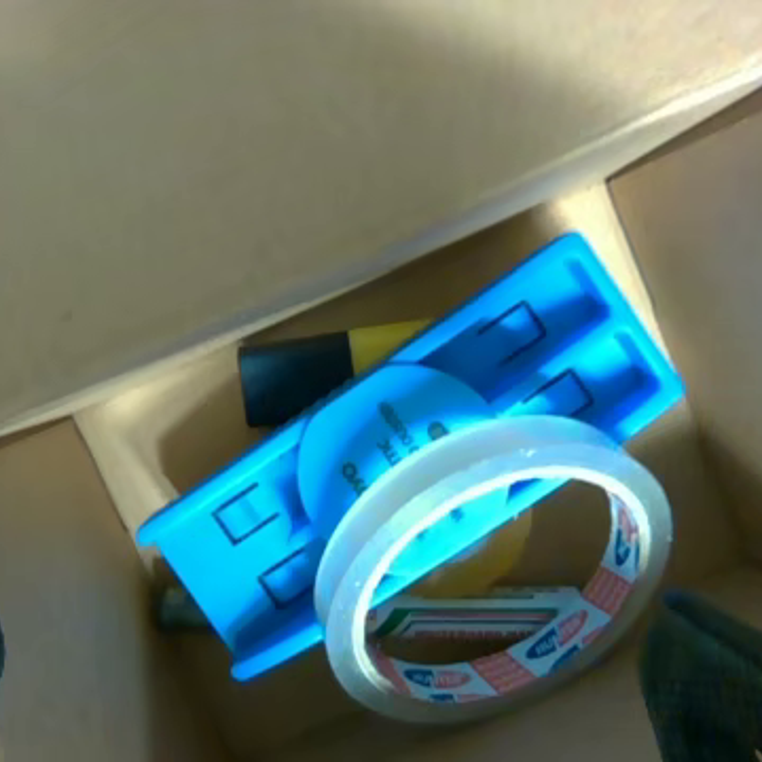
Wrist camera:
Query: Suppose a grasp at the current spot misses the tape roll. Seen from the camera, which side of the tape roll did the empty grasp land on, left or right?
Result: left
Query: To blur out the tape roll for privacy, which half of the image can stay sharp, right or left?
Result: left
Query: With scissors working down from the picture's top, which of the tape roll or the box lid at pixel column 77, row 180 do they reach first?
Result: the box lid
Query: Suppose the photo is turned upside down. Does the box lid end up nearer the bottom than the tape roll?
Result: yes
